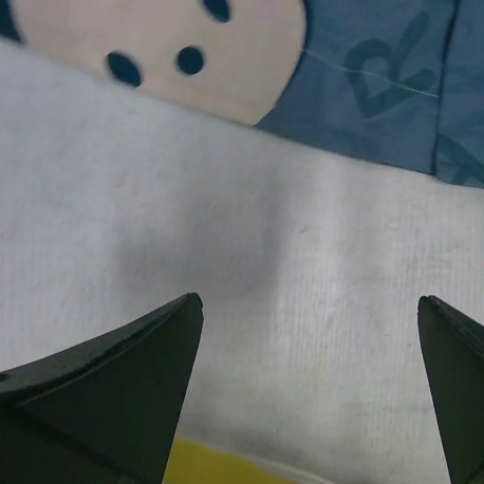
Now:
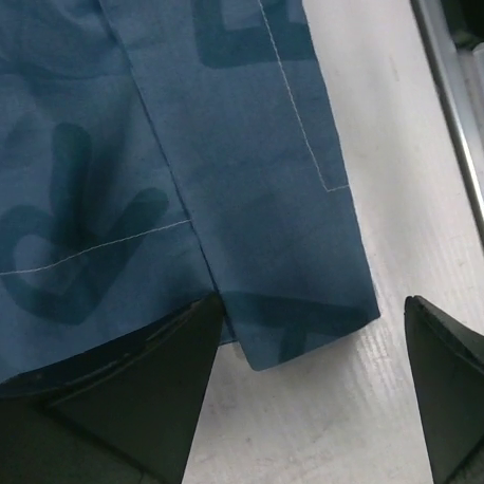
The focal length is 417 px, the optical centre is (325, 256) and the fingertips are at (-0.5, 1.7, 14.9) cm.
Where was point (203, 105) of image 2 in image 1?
[476, 36]
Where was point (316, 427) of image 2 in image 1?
[451, 243]
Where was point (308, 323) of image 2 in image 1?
[472, 171]
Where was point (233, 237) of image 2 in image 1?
[457, 113]
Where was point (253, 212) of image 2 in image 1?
[472, 105]
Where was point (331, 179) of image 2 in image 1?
out of view
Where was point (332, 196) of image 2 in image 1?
out of view
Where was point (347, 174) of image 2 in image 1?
out of view
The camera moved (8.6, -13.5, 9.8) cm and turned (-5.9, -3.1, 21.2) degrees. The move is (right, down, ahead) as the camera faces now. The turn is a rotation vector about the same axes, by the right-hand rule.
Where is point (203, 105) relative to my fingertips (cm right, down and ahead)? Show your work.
Same point in image 1: (476, 36)
Lens distortion: small
Corrected for the turn = (476, 36) rotated by (5.9, 3.1, -21.2) degrees = (406, -75)
Shift in x = 406 - 203 = 203 px
Pixels from centre = 406 - 325 = 81 px
Depth = (focal length * move right - pixels from centre * move ahead) / shift = (417 * 8.6 - 81 * 9.8) / 203 = (3586.2 - 793.8) / 203 = 2792.4 / 203 = 13.8 cm
Right of the camera = (x - centre x) * depth / focal length = (203 - 325) * 13.8 / 417 = -4.0 cm
Down from the camera = (y - centre y) * depth / focal length = (105 - 256) * 13.8 / 417 = -5.0 cm
From the fingertips = (right, down, depth) - fingertips = (-4.0, -5.0, 13.8) - (-0.5, 1.7, 14.9) = (-3.5, -6.7, -1.1) cm
Between the fingers? no
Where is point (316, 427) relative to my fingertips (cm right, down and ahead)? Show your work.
Same point in image 1: (451, 243)
Lens distortion: small
Corrected for the turn = (451, 243) rotated by (5.9, 3.1, -21.2) degrees = (456, 150)
Shift in y = 150 - 427 = -277 px
Pixels from centre = 150 - 256 = -106 px
Depth = (focal length * move down - pixels from centre * move ahead) / shift = (417 * (-13.5) - (-106) * 9.8) / (-277) = (-5629.5 - (-1038.8)) / (-277) = -4590.7 / (-277) = 16.6 cm
Right of the camera = (x - centre x) * depth / focal length = (316 - 325) * 16.6 / 417 = -0.4 cm
Down from the camera = (y - centre y) * depth / focal length = (427 - 256) * 16.6 / 417 = 6.8 cm
From the fingertips = (right, down, depth) - fingertips = (-0.4, 6.8, 16.6) - (-0.5, 1.7, 14.9) = (0.1, 5.1, 1.7) cm
Between the fingers? no
